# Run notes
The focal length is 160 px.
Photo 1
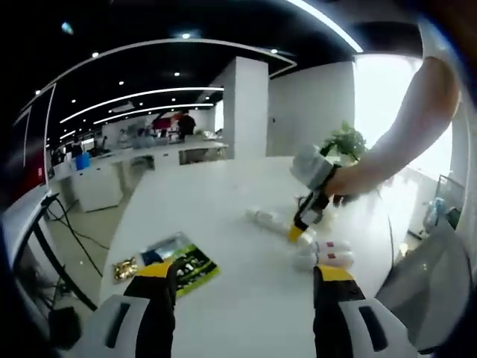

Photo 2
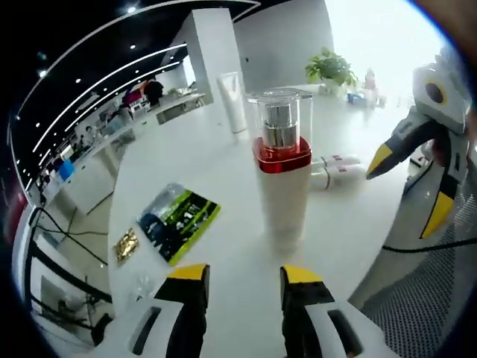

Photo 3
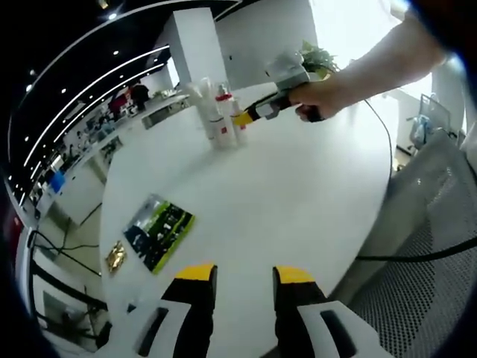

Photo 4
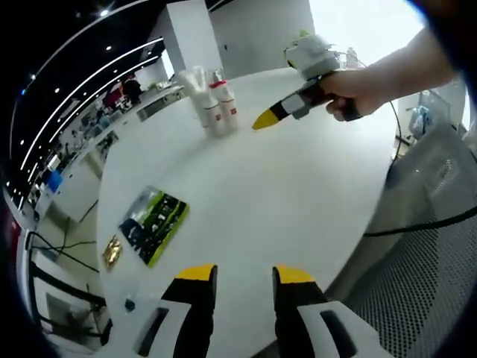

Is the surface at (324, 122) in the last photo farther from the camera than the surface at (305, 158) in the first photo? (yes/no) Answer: Yes
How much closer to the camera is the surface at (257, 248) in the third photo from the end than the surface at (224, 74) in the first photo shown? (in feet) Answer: 7.5
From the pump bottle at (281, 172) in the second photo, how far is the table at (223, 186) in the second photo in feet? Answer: 0.6
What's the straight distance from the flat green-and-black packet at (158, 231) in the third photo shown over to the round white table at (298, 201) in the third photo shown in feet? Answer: 0.8
